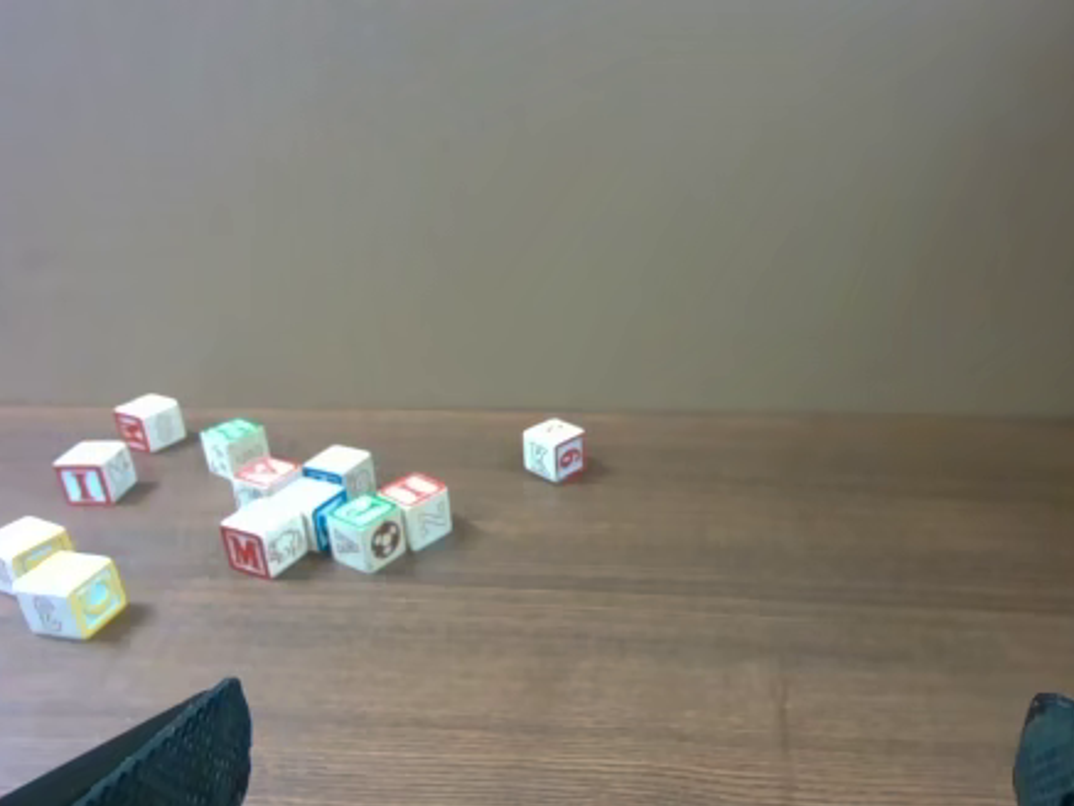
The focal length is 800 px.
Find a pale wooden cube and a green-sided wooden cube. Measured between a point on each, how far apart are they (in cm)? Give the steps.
Pale wooden cube: at (15, 549), depth ≈ 40.5 cm
Green-sided wooden cube: at (364, 519), depth ≈ 43.0 cm
Gap in the image plane ≈ 17.2 cm
Depth gap = 43.0 - 40.5 = 2.5 cm
Straight-line distance = √(gap in the image plane² + depth gap²) = √(17.2² + 2.5²) = 17.4 cm
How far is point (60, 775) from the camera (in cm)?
6.9
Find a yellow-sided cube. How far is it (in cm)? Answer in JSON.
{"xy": [70, 593], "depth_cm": 37.4}
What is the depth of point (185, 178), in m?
0.569
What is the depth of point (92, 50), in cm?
53.4
